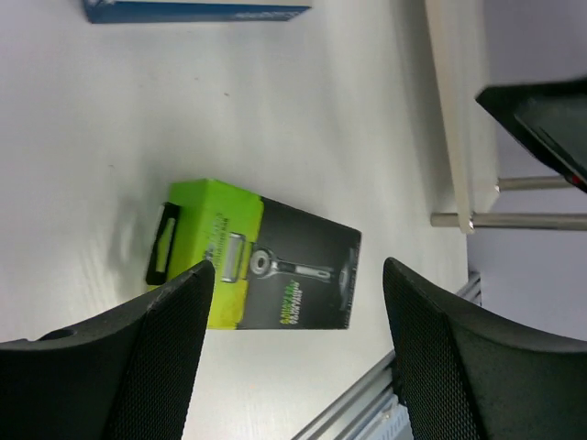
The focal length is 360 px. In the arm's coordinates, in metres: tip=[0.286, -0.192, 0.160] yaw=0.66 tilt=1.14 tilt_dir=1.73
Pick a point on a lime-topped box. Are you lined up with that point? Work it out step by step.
Lime-topped box: pixel (284, 261)
Going straight down, the gripper lands at: (162, 256)
Offset right in the picture ≈ 0.089 m
Offset up in the picture ≈ -0.007 m
Picture right, in the arm's axes = (cos(yaw), sin(yaw)) = (cos(0.66), sin(0.66)) = (0.790, 0.613)
Picture up, in the arm's axes = (-sin(yaw), cos(yaw)) = (-0.613, 0.790)
Move = offset right · picture right + offset up · picture up = 0.089 · (0.790, 0.613) + (-0.007) · (-0.613, 0.790) = (0.075, 0.049) m
Goal = tip + move = (0.286, -0.192) + (0.075, 0.049) = (0.361, -0.143) m
Length of the move = √(0.075² + 0.049²) = 0.090 m
Lined up (within 0.02 m)? 0.090 ≥ 0.02, so no
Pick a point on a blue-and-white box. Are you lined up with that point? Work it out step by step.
Blue-and-white box: pixel (268, 13)
Going straight down, the gripper lands at: (162, 256)
Offset right in the picture ≈ 0.091 m
Offset up in the picture ≈ 0.205 m
Picture right, in the arm's axes = (cos(yaw), sin(yaw)) = (cos(0.66), sin(0.66)) = (0.790, 0.613)
Picture up, in the arm's axes = (-sin(yaw), cos(yaw)) = (-0.613, 0.790)
Move = offset right · picture right + offset up · picture up = 0.091 · (0.790, 0.613) + 0.205 · (-0.613, 0.790) = (-0.054, 0.218) m
Goal = tip + move = (0.286, -0.192) + (-0.054, 0.218) = (0.232, 0.026) m
Length of the move = √((-0.054)² + 0.218²) = 0.225 m
Lined up (within 0.02 m)? 0.225 ≥ 0.02, so no
